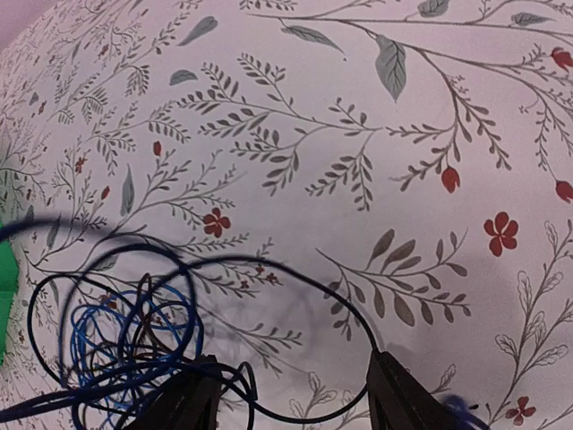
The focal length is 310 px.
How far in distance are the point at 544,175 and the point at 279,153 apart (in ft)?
0.399

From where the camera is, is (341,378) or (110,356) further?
(110,356)

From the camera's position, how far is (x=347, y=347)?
0.115 m

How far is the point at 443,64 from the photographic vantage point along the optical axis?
0.120 metres

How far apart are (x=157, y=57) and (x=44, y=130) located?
0.159 m

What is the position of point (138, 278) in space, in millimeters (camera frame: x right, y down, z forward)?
(-83, 36, 154)

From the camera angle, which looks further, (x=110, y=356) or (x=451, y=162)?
(x=110, y=356)

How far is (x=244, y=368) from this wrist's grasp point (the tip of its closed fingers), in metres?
0.043

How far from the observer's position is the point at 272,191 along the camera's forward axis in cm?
13.7

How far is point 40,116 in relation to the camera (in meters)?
0.240

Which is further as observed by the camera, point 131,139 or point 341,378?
point 131,139

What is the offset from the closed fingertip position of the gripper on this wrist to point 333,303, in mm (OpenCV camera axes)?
(17, -16, 26)

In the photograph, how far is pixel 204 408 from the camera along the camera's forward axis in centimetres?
8.2

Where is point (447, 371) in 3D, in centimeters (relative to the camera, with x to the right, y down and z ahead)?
(6.4, 6.3, 10.0)

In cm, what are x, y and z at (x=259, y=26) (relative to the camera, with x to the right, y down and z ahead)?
(-1.7, -11.1, 15.8)

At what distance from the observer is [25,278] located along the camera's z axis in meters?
0.203

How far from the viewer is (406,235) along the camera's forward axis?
0.378 ft

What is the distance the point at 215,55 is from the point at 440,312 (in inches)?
7.06

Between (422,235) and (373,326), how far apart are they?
0.135ft

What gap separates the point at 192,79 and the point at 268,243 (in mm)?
111

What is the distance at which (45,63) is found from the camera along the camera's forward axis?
10.70 inches

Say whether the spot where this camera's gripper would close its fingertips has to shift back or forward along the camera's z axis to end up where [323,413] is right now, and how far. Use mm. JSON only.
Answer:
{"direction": "forward", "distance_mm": 19}

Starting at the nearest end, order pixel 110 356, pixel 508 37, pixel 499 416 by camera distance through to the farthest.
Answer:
pixel 499 416, pixel 508 37, pixel 110 356

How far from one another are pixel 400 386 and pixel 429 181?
0.263 feet

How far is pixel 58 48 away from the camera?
0.264m

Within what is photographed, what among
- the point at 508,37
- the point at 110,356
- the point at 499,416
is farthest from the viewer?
the point at 110,356

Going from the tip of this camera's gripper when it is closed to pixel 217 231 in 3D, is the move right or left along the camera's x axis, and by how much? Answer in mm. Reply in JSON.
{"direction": "left", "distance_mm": 35}
